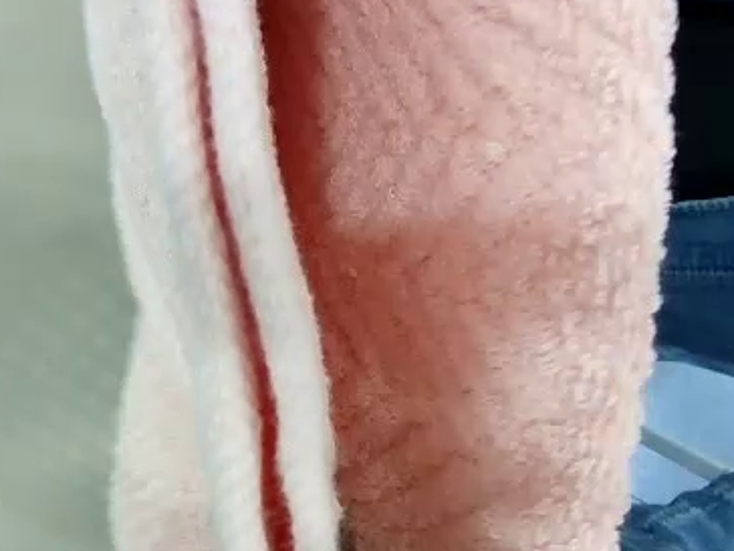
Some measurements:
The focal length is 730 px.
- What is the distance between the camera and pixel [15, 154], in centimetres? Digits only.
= 46.9
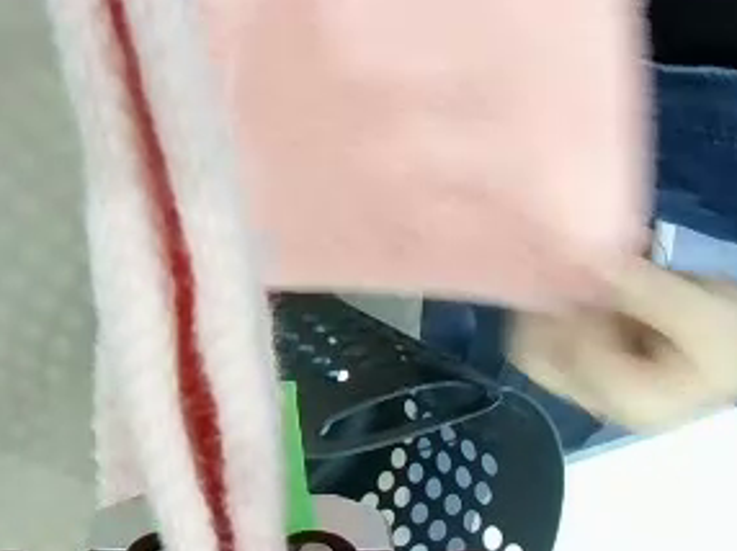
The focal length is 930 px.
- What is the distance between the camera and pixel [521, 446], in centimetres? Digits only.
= 56.4
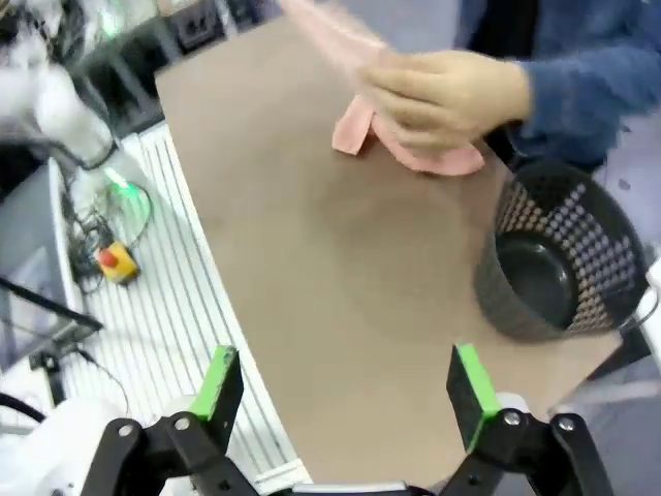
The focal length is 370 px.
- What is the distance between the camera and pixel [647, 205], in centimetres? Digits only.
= 154.3
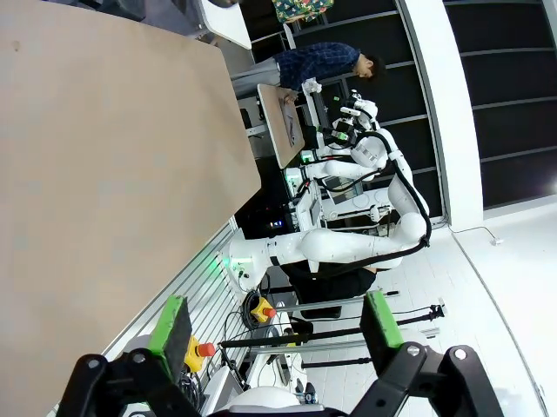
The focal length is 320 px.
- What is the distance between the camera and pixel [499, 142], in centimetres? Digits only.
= 387.1
